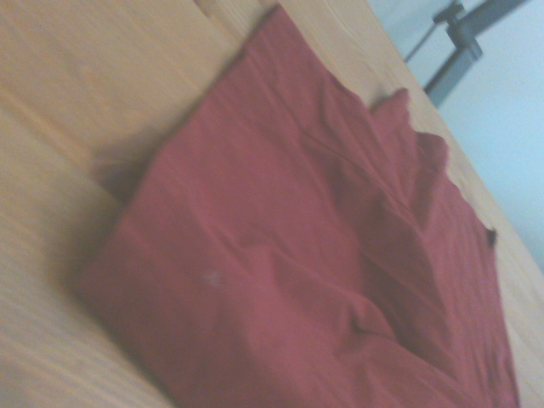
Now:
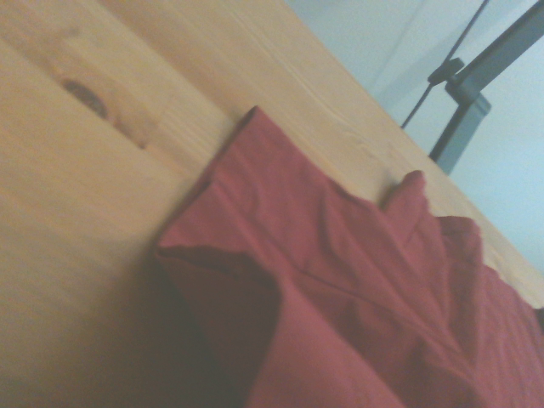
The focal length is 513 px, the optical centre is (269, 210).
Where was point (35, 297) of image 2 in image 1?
[177, 95]
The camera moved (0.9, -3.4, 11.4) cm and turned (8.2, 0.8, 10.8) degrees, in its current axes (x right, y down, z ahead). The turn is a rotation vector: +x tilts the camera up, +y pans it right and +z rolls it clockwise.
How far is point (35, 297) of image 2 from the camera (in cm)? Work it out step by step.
Match in image 1: (177, 95)
Lens distortion: small
Corrected for the turn = (177, 95) rotated by (-8.2, -0.8, -10.8) degrees = (159, 189)
Shift in x = 159 - 35 = 124 px
Pixels from centre = 159 - 269 = -110 px
Depth = (focal length × move right - pixels from centre × move ahead) / shift = (513 × 0.9 - (-110) × 11.4) / 124 = (461.7 - (-1254)) / 124 = 1715.7 / 124 = 13.8 cm
